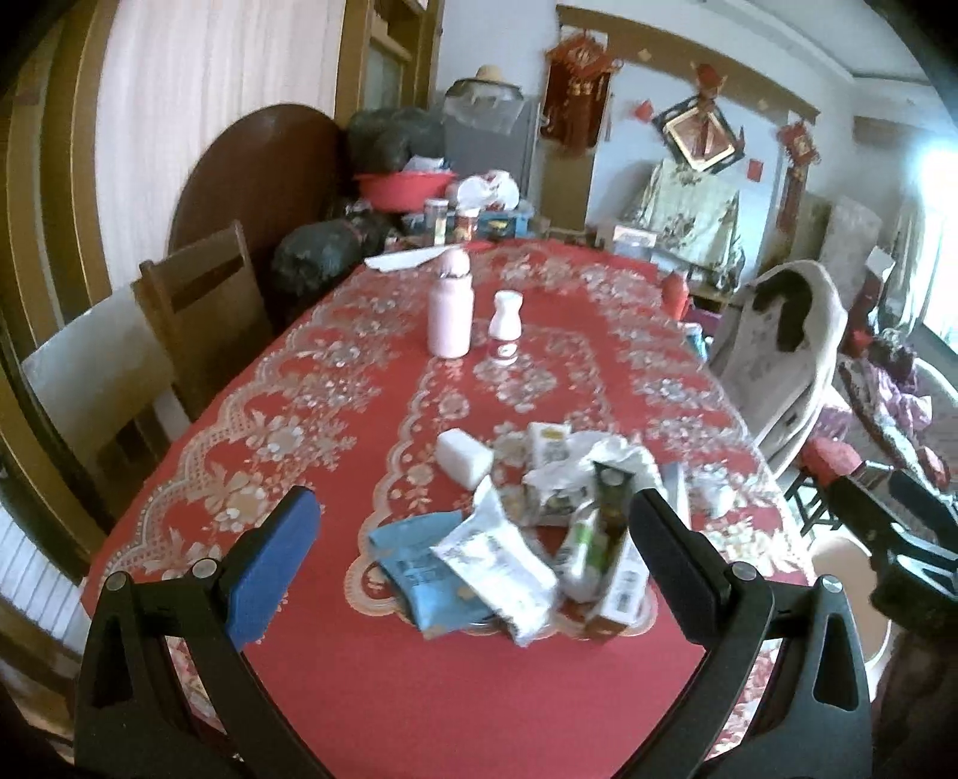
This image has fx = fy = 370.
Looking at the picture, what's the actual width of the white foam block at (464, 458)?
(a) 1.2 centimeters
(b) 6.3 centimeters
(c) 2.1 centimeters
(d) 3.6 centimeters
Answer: b
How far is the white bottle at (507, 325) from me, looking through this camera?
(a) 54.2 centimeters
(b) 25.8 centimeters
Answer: a
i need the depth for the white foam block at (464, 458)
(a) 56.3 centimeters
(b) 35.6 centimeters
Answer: b
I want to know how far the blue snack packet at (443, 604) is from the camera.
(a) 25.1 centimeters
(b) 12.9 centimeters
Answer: a
